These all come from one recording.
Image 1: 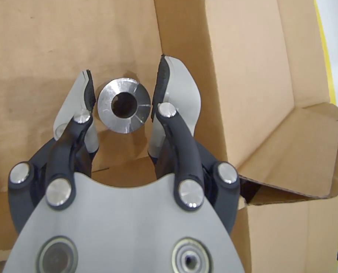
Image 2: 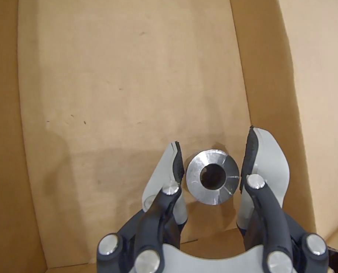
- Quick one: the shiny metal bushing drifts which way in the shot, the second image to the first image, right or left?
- Left.
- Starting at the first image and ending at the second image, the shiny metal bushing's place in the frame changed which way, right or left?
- Right.
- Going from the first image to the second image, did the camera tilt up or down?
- Up.
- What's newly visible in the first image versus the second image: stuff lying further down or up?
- Down.
